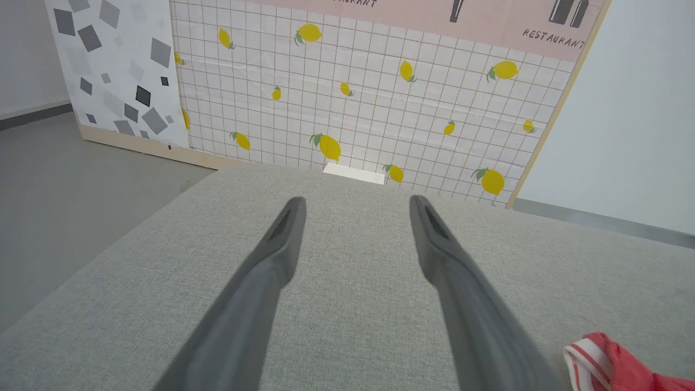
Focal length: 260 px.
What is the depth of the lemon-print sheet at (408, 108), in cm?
88.5
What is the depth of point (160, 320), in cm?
21.0
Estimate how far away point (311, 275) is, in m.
0.265
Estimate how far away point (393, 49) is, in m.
0.791
